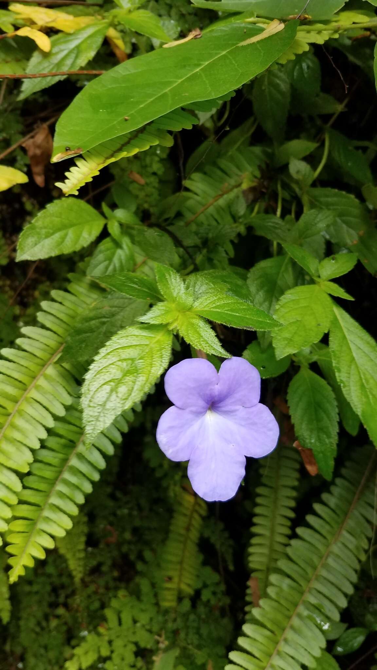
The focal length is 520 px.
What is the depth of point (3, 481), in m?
0.231
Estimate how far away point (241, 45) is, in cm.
20.7
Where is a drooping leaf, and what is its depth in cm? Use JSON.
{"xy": [171, 88], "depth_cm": 19.1}
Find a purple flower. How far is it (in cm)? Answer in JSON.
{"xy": [216, 423], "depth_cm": 17.8}
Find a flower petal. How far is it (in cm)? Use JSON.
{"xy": [215, 460], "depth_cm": 17.1}
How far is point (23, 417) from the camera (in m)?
0.239
